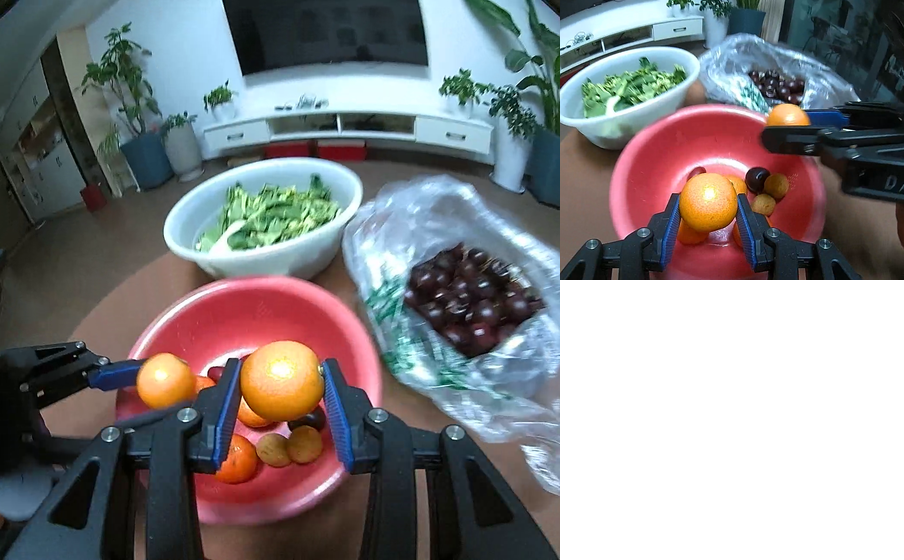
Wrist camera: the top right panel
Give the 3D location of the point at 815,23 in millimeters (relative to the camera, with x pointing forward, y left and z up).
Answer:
(2120, -1388, 1854)

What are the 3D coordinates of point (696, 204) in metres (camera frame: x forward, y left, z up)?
(0.105, 0.022, -0.041)

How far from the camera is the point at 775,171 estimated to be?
0.221m

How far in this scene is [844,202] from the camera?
9.45 inches

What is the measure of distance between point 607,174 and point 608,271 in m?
0.200

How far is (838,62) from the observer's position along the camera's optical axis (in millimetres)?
2062

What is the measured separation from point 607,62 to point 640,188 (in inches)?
12.22

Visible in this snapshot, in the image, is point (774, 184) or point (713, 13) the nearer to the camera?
point (774, 184)

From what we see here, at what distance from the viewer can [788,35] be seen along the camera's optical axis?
237.3 centimetres

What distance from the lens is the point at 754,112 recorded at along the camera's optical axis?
9.23 inches

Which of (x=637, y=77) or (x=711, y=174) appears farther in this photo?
(x=637, y=77)

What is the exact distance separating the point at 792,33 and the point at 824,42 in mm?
528

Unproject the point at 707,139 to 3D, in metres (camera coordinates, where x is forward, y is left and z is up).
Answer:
(0.236, 0.033, 0.001)

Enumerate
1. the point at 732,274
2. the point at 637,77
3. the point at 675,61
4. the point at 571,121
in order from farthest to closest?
1. the point at 675,61
2. the point at 637,77
3. the point at 571,121
4. the point at 732,274

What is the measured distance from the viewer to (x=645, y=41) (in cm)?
152.7

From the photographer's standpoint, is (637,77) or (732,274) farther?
(637,77)

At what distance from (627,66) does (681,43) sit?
1960 millimetres

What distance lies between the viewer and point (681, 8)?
1.502 m

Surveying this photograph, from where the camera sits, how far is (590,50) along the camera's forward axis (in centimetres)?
134.1

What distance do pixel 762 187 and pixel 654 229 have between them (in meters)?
0.154

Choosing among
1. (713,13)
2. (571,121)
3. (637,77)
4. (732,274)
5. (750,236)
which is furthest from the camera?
(713,13)

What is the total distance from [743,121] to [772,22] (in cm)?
264.2

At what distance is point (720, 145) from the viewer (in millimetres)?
242
